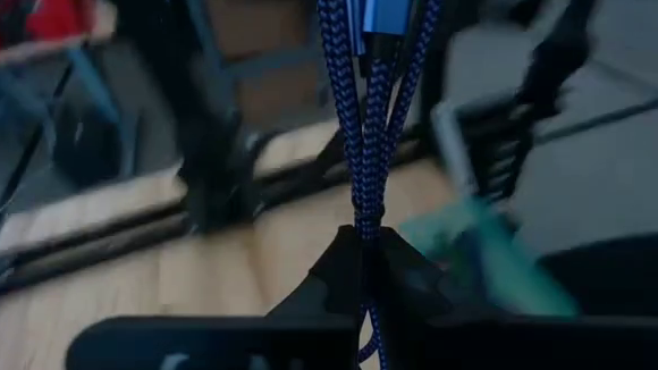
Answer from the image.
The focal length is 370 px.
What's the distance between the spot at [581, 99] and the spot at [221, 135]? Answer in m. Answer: 2.351 m
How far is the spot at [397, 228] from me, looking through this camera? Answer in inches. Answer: 21.2 in
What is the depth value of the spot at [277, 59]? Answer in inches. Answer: 82.5 in
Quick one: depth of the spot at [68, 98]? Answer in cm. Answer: 271.5 cm
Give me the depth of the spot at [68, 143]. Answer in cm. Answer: 209.6 cm
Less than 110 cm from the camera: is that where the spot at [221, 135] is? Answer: yep
